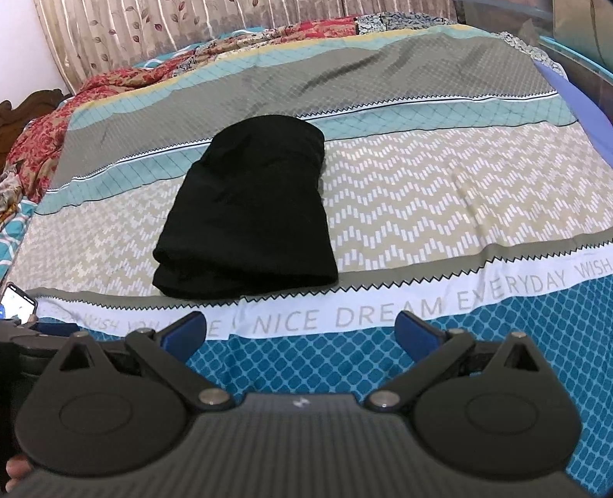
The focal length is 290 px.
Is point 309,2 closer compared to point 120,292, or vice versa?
point 120,292

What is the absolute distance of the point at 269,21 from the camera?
921 mm

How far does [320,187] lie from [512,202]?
236mm

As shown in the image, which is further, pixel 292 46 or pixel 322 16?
pixel 322 16

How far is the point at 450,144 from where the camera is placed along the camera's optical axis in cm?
36.4

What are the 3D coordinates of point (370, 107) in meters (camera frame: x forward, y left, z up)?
(0.452, -0.112, 0.245)

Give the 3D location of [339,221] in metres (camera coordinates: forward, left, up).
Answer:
(0.306, -0.036, 0.029)

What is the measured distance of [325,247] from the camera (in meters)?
0.247

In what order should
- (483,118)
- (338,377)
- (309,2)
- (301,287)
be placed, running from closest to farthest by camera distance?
(338,377)
(301,287)
(483,118)
(309,2)

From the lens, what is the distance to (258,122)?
330 millimetres

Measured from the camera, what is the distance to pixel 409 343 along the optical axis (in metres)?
0.114

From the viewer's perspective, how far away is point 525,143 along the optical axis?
1.100 ft

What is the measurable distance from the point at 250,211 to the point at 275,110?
0.323m

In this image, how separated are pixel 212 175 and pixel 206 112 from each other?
286 mm

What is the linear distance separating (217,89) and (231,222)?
1.508ft

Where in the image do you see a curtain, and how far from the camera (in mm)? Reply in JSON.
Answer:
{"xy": [189, 19], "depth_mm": 842}

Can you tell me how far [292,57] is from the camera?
552 millimetres

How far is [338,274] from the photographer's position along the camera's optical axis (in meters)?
0.246
